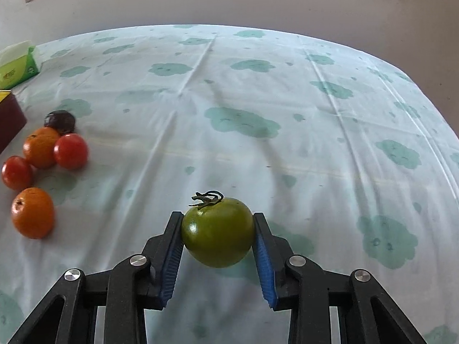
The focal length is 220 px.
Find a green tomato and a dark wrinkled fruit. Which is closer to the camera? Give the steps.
Green tomato: at (216, 231), depth ≈ 9.6 cm
Dark wrinkled fruit: at (61, 120), depth ≈ 17.7 cm
Comparison: 9.6 < 17.7
Closer to the camera: green tomato
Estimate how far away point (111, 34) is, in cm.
46.2
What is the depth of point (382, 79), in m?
0.332
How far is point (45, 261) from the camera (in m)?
0.111
